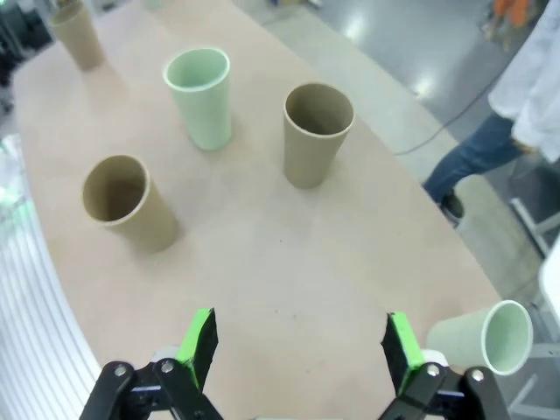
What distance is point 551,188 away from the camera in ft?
5.225

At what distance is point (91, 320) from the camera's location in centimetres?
40.6

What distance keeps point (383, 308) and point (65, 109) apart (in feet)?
2.366

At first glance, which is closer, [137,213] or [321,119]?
[137,213]

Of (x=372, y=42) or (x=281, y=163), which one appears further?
(x=372, y=42)

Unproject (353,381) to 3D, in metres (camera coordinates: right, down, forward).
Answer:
(0.105, 0.230, 0.399)

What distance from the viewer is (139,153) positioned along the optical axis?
0.503 m

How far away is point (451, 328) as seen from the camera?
35.7 centimetres

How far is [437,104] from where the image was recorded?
172.0 cm

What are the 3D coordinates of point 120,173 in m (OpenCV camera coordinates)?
(-0.197, -0.058, 0.350)

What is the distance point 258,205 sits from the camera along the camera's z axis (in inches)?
18.95

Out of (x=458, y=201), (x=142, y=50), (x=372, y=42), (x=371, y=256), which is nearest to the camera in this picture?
(x=371, y=256)

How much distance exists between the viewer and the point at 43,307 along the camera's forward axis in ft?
1.733

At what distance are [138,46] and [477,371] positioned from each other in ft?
2.582

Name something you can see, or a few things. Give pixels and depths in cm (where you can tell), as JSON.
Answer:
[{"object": "mint green cup", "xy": [201, 95], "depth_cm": 36.6}, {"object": "brown cup", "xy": [317, 133]}]

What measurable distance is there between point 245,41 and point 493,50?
2.701 meters

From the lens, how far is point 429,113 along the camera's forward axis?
66.49 inches

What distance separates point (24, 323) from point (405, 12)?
2991 millimetres
